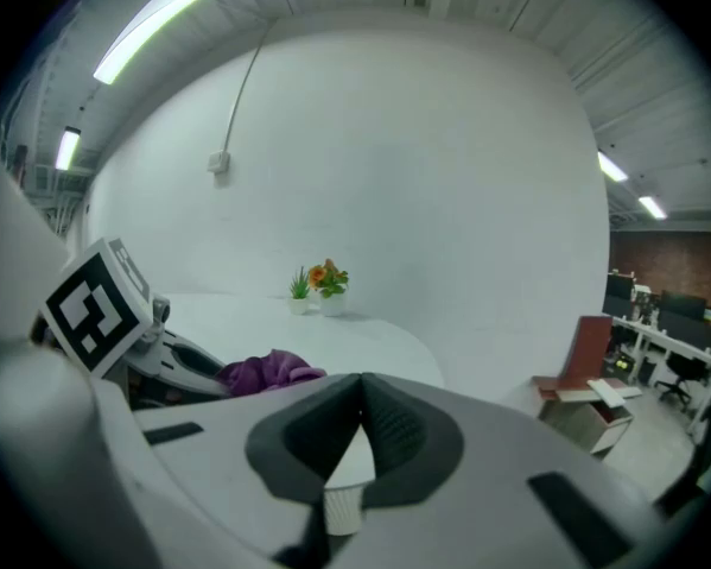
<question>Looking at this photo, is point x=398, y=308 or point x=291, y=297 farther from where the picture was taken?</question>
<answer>point x=398, y=308</answer>
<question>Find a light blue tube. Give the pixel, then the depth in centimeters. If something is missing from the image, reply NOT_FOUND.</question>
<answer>NOT_FOUND</answer>
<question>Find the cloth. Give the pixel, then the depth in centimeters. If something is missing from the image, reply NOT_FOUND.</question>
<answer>x=268, y=368, 16.9 centimeters</answer>
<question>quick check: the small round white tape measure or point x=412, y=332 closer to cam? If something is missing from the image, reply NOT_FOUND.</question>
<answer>NOT_FOUND</answer>
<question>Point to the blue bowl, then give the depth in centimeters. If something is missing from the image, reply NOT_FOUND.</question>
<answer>NOT_FOUND</answer>
